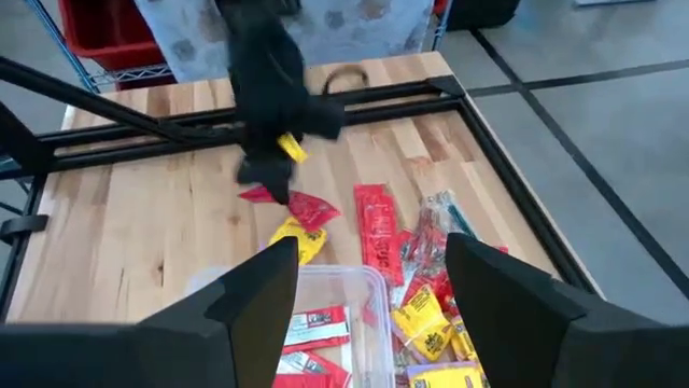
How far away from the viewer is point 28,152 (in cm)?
51.4

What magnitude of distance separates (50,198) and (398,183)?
0.538 m

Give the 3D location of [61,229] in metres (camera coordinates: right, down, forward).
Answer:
(-0.406, 0.050, 0.498)

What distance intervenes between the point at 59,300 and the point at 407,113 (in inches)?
23.41

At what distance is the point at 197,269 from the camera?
47.0cm

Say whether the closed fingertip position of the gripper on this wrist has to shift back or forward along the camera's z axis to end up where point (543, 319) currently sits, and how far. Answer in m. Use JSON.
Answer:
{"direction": "back", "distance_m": 0.046}

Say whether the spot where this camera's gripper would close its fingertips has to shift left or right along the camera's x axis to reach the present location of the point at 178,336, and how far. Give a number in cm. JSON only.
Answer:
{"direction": "left", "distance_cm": 3.1}

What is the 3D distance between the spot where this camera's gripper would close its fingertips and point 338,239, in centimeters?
39.7

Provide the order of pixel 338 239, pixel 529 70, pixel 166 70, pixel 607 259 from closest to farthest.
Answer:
pixel 338 239
pixel 166 70
pixel 607 259
pixel 529 70

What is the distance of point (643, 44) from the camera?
2.298 metres

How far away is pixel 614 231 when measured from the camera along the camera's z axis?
1.488 m

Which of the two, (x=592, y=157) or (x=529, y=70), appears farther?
(x=529, y=70)

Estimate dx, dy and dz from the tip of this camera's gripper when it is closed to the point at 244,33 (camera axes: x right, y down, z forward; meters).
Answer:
(-0.087, -0.141, 0.158)

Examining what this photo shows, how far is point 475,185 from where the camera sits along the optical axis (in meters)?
0.565

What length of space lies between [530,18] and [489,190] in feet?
8.143

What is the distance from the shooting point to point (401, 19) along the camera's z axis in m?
1.093

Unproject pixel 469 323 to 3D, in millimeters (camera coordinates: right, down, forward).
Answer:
(33, 34, 91)

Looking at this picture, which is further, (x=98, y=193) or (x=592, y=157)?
(x=592, y=157)

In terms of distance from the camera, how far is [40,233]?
49.4 centimetres

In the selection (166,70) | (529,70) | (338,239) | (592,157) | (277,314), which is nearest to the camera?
(277,314)

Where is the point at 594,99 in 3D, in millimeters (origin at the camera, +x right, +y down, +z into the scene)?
(1433, -538, 1977)

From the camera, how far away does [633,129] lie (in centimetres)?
185.0

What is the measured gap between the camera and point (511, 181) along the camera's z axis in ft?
1.829

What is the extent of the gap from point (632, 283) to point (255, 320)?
68.84 inches

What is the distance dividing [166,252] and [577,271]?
0.564 meters

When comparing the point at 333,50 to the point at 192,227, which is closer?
the point at 192,227

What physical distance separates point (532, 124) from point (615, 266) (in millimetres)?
806
